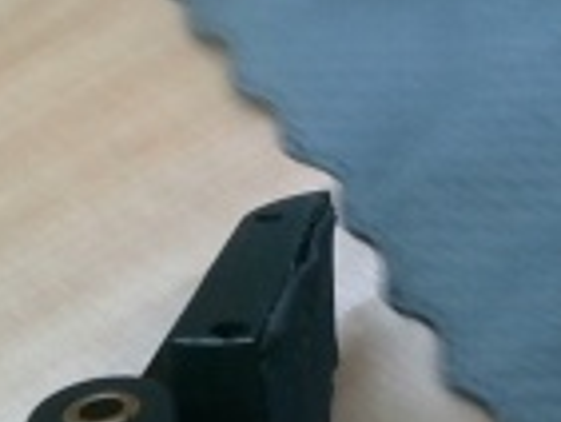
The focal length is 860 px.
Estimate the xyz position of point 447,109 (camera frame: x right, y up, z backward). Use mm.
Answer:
(25, 15, -125)

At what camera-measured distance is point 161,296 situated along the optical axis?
0.12 m

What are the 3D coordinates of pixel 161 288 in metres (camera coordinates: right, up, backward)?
(-0.015, -0.011, -0.121)

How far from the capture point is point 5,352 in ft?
0.40

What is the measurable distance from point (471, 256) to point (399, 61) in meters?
0.03

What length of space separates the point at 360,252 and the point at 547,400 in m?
0.03

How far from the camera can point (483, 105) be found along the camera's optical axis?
0.12 m

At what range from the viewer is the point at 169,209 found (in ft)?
0.42

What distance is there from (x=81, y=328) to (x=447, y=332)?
0.05 m

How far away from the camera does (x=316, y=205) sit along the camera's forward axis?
9.3 centimetres

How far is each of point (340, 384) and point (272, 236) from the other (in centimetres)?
3.1

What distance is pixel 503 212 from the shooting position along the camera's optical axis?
0.12m

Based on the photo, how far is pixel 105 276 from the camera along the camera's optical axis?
12.4 centimetres

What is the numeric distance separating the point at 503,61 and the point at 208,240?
0.167 ft

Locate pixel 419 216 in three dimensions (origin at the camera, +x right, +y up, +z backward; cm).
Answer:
(2.0, -0.1, -11.8)

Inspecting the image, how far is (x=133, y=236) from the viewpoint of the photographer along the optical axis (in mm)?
126

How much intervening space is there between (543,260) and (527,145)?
18 millimetres

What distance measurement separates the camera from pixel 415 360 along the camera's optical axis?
0.358 ft
